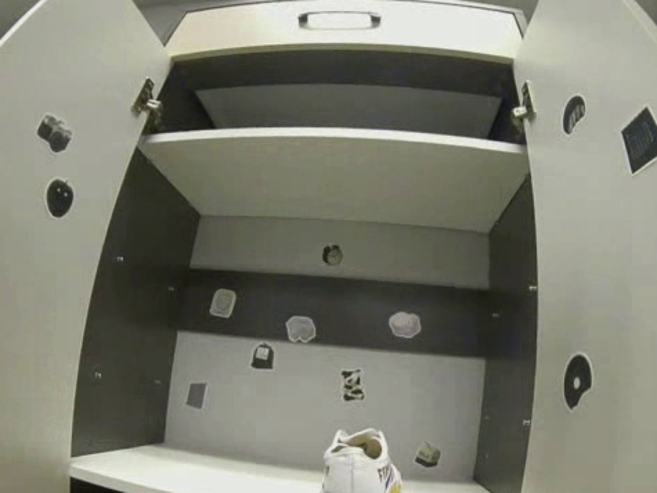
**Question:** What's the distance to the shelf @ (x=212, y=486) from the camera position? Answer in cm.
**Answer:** ~39.7cm

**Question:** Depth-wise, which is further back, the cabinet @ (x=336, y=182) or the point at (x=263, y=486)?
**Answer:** the cabinet @ (x=336, y=182)

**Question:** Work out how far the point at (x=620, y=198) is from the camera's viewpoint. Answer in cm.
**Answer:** ~25.5cm

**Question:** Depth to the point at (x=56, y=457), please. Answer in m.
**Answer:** ~0.342m

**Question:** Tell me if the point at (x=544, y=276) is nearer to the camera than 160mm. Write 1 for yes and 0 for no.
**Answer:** 0

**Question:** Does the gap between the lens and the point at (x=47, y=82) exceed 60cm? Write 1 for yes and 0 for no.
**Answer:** 0

